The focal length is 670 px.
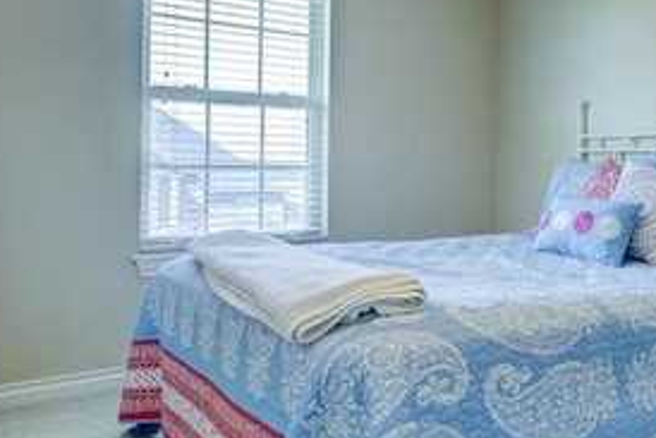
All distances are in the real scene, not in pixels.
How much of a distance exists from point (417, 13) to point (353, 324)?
118 inches

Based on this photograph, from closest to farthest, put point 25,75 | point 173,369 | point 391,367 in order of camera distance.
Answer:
point 391,367 → point 173,369 → point 25,75

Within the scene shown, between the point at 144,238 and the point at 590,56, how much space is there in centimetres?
253

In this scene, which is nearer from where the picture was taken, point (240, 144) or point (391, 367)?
point (391, 367)

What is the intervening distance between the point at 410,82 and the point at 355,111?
0.42 meters

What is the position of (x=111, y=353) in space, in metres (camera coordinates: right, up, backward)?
(-0.95, -0.61, -3.57)

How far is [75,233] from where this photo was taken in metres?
3.46

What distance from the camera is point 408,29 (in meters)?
4.06

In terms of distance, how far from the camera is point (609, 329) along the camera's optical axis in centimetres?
161

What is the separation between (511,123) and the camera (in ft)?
13.9

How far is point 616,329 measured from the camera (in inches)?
64.0

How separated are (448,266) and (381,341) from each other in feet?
3.38

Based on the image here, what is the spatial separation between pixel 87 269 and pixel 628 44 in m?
2.90

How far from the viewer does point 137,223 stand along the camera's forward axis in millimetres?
3551

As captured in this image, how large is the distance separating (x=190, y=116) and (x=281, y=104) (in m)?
0.47

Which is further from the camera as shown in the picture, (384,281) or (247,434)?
(247,434)

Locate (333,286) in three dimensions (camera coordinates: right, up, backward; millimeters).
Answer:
(28, -146, -1558)

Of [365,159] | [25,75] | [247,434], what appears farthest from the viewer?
[365,159]

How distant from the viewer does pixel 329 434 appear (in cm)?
140

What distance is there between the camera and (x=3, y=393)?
338 cm

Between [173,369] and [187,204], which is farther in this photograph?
[187,204]

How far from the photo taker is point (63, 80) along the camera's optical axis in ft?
11.1

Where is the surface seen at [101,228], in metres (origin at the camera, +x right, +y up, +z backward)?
(-0.99, -0.03, -3.50)
